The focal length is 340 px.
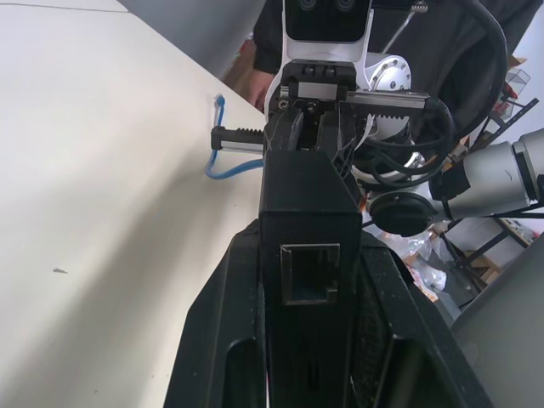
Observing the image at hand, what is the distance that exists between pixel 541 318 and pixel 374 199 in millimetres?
170

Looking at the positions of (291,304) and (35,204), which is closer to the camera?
(291,304)

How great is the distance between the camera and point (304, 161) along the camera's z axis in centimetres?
9.2

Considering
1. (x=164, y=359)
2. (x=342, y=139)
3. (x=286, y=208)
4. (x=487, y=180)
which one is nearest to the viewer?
(x=286, y=208)

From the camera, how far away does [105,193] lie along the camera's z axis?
0.24m

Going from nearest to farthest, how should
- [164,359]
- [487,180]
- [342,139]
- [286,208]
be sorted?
[286,208]
[342,139]
[164,359]
[487,180]

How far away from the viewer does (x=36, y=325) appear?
0.506 ft

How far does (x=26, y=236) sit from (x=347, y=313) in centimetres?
18.6

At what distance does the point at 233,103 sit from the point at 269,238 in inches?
27.99

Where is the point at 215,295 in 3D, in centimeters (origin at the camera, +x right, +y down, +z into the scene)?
(-1.1, 1.8, 6.6)

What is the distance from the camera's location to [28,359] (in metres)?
0.14

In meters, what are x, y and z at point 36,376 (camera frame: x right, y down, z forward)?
(-0.101, 0.074, 0.142)

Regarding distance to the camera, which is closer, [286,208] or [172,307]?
[286,208]

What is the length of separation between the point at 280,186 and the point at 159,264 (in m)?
0.17

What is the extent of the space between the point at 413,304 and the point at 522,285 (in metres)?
0.26

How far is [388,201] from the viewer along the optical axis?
1.139ft

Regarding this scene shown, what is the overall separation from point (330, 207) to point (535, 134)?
13.11 inches

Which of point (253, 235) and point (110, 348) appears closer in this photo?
point (253, 235)

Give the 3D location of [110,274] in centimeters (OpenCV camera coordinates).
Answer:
(-9.6, 4.1, 19.8)

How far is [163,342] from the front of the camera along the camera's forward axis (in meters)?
0.19

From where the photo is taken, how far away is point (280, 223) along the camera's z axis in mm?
67

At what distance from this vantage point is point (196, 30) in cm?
89.1

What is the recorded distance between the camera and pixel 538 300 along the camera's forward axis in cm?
24.3
